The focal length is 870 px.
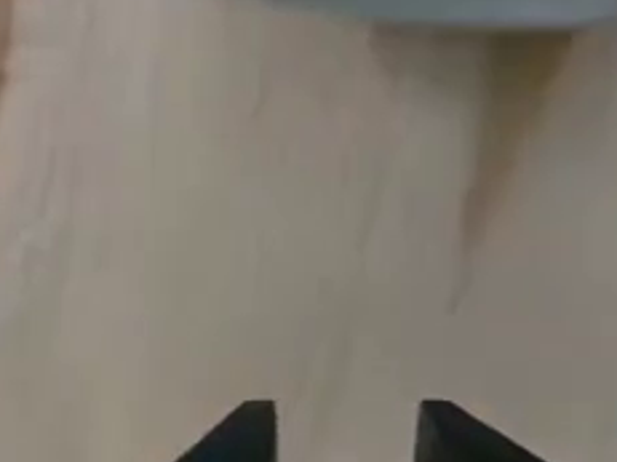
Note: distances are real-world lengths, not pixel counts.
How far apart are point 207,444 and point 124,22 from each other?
0.094 m

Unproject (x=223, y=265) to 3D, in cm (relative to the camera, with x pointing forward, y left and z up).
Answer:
(15.5, 1.5, -0.6)

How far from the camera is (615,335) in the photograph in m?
0.146

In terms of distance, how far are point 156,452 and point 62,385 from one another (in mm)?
22

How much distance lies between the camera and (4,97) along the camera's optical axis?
16.1 cm

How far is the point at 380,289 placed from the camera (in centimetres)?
15.1

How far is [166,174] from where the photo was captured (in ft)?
0.514

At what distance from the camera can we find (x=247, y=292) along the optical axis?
0.155 metres

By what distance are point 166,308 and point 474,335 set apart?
5.5 centimetres

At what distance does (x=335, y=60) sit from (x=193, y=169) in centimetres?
3.1

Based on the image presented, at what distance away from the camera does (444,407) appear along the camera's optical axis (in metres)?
0.100

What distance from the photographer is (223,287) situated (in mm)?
155

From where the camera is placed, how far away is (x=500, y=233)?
14.8 cm

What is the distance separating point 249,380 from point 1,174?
0.199ft

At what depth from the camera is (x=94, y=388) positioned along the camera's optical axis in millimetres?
159

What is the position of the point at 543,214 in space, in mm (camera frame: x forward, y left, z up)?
(147, -39, 2)

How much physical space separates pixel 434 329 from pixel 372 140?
0.034m

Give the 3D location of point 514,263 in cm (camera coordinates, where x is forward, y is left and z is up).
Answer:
(14.8, -3.5, -0.6)
